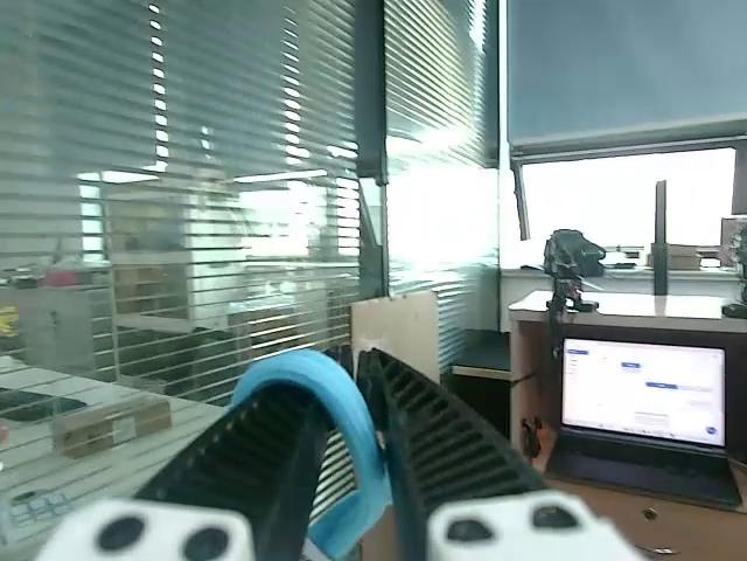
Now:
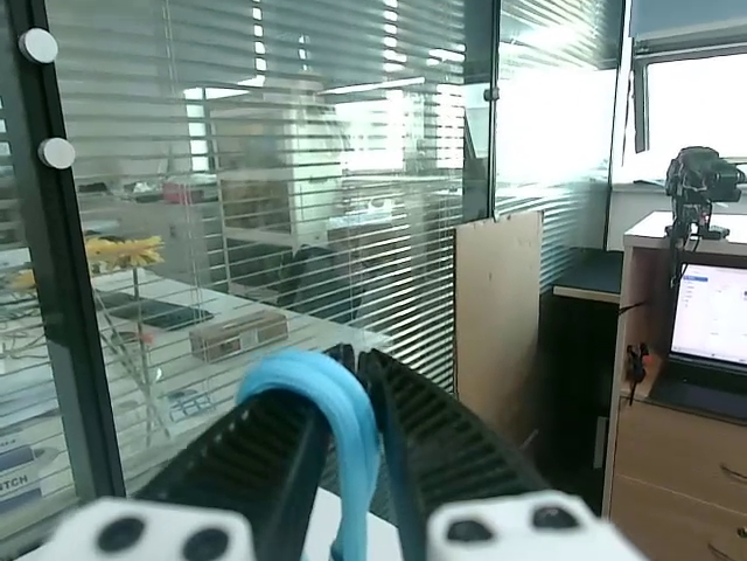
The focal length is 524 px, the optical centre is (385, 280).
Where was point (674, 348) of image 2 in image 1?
[564, 421]
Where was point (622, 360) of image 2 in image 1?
[518, 434]
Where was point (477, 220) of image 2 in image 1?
[373, 298]
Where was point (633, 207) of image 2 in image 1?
[521, 290]
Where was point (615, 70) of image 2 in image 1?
[496, 169]
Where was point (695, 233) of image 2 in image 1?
[571, 306]
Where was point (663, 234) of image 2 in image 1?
[544, 308]
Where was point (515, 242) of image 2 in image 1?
[411, 320]
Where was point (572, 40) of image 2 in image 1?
[459, 141]
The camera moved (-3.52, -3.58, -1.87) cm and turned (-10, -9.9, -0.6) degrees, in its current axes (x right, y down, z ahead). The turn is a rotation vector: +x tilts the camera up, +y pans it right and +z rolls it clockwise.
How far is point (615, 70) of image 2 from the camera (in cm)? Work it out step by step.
In image 1: (496, 169)
Lens distortion: small
With the camera's turn undone = (496, 169) rotated by (10, 9.9, 0.6) degrees = (607, 61)
Shift in y = 61 - 70 = -9 px, too small to triangulate
Depth ≈ 207.6 cm
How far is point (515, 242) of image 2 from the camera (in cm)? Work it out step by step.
In image 1: (411, 320)
Lens distortion: small
With the camera's turn undone = (411, 320) rotated by (10, 9.9, 0.6) degrees = (504, 229)
Shift in y = 229 - 242 = -13 px
Pixels from centre = 229 - 280 = -51 px
Depth = (focal length * move down - pixels from centre * move ahead) / shift = (524 * (-3.58) - (-51) * (-1.87)) / (-13) = (-1875.92 - 95.37) / (-13) = -1971.29 / (-13) = 151.6 cm
